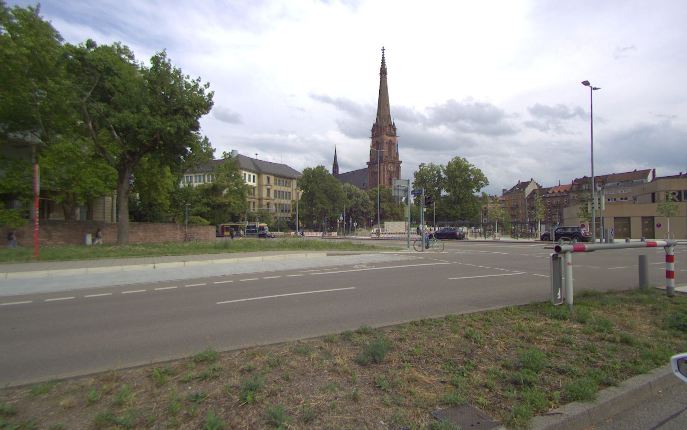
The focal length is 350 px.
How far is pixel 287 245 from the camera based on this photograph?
810 inches

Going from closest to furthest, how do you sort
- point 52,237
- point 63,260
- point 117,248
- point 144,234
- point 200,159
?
point 63,260
point 117,248
point 52,237
point 144,234
point 200,159

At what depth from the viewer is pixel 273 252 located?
16.0 meters

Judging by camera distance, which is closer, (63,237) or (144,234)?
(63,237)

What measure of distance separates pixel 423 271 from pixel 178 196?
5635 cm

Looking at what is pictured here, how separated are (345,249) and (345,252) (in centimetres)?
162

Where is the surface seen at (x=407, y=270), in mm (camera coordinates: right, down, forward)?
(1906, 1565, 10928)

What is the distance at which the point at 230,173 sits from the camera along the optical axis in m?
65.4

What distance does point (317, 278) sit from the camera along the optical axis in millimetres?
9124

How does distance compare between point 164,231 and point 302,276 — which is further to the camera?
point 164,231

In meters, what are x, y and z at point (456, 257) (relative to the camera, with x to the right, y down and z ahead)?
(4.62, 1.60, 14.74)

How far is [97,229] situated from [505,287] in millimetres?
37177

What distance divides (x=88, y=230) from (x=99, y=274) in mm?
26955

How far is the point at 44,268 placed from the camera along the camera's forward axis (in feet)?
37.8

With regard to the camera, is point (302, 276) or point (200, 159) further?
point (200, 159)

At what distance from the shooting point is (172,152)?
1949 cm

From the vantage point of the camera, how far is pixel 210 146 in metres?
60.9

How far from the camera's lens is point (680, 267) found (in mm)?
11990

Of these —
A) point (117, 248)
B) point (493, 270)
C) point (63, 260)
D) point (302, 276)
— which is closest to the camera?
point (302, 276)

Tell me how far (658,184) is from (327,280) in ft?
183

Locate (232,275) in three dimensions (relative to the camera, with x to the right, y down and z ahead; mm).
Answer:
(-3398, 1673, 10541)

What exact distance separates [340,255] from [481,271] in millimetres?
6649

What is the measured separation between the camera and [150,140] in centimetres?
1856
